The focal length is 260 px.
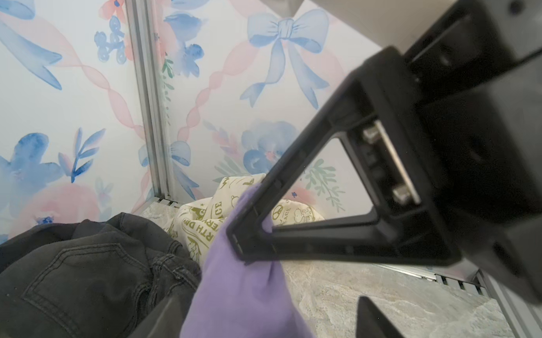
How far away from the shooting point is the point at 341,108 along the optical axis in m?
0.09

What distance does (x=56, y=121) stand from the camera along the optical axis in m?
0.41

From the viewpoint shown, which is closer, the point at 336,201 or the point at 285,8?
the point at 285,8

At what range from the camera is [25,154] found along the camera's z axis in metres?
0.37

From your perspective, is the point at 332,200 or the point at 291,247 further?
the point at 332,200

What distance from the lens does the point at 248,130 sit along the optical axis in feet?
1.82

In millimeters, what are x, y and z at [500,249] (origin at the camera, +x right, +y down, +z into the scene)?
(54, 18, 64)

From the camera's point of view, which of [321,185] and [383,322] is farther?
[321,185]

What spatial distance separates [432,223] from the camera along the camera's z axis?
8.3 cm

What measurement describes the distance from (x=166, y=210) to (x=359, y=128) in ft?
1.92

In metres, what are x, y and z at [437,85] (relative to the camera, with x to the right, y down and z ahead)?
(0.048, -0.023, 0.076)

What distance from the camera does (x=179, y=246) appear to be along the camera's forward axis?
1.163 feet

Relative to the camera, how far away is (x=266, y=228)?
11.5cm

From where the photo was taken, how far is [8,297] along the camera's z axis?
25.7 centimetres

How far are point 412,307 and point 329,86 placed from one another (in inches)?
14.92

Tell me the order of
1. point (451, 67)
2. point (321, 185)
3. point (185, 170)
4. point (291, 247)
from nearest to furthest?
point (451, 67) < point (291, 247) < point (321, 185) < point (185, 170)

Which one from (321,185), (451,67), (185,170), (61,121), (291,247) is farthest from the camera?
(185,170)

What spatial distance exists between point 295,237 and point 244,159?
19.33 inches

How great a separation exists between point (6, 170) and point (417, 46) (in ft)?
1.61

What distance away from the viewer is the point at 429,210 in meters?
0.08

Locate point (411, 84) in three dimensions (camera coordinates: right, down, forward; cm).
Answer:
(4.3, -2.5, 8.2)

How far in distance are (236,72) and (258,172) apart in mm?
209

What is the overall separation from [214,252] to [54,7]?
17.87 inches
